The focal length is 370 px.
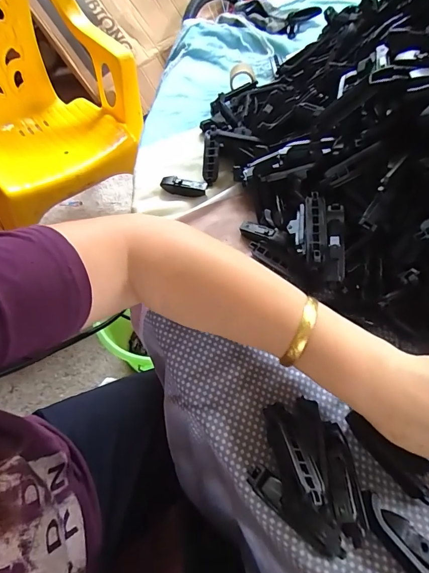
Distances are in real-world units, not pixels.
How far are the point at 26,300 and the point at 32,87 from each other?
4.402ft

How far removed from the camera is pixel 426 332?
1.022 ft

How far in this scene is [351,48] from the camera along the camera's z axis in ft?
1.349

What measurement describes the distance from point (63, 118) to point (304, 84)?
3.544 feet

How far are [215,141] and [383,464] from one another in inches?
14.04

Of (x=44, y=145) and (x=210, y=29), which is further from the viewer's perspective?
(x=44, y=145)

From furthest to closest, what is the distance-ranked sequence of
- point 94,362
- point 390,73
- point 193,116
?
1. point 94,362
2. point 193,116
3. point 390,73

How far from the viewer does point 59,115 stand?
124.6cm

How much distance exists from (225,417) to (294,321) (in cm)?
9.9

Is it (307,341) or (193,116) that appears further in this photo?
(193,116)

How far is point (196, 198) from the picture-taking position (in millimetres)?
413

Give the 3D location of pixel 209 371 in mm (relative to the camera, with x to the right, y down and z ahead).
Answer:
(-5, 71, 313)

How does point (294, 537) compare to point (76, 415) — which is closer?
point (294, 537)

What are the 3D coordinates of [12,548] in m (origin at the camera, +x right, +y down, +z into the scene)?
(-0.141, 0.182, 0.255)

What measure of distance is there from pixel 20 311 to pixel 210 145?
0.969ft

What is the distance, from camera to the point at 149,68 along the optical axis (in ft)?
6.226

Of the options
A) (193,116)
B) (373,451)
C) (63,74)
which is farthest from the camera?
(63,74)

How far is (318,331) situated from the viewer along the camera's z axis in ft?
0.827

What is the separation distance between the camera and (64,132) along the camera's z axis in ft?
3.979

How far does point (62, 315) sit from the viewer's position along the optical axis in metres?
0.246

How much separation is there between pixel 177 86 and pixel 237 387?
458 millimetres

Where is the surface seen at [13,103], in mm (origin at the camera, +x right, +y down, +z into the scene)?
(-684, -622, 1241)

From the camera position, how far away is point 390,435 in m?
0.246
